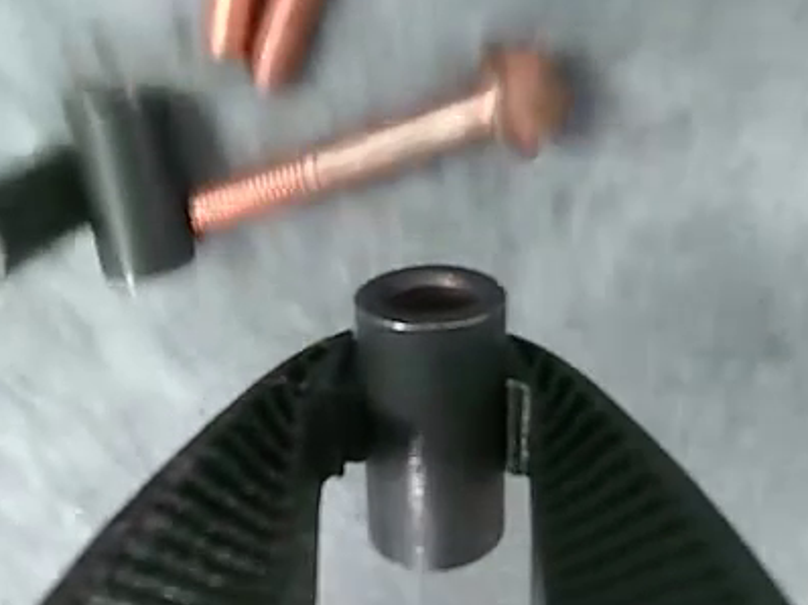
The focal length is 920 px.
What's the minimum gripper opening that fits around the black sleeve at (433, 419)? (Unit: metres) Maybe 0.018 m.
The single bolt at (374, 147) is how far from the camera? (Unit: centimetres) Roughly 15.7 cm from the viewpoint.
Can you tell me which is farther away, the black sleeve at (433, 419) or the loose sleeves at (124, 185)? The loose sleeves is further.
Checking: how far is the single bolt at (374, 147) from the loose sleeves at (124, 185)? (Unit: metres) About 0.044 m, straight-line.
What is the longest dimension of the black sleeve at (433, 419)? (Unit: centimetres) Roughly 4.3 cm.
